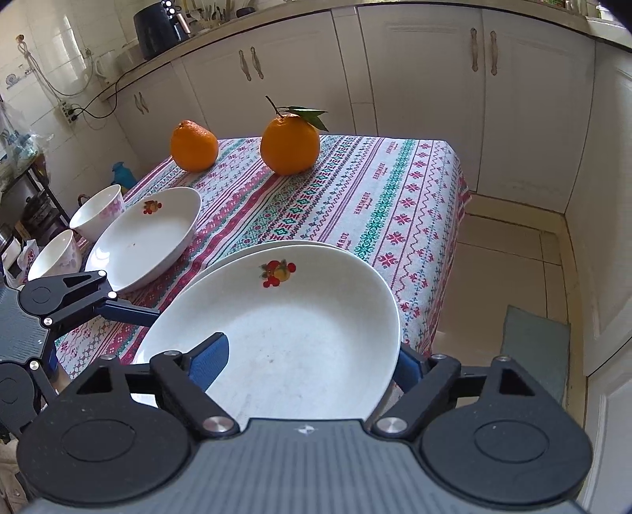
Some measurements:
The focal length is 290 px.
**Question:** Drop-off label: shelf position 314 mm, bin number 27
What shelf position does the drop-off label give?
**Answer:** 314 mm

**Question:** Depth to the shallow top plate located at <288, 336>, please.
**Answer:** 17.1 centimeters

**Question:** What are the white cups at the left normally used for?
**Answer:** They are used for drinking tea or other drinks.

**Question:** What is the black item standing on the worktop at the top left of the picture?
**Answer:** A black kitchen appliance, maybe an air fryer

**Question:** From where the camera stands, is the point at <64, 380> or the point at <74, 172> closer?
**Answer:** The point at <64, 380>

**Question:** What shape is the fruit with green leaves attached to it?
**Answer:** It is round, like a ball.

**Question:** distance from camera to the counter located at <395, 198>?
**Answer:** 30.2 centimeters

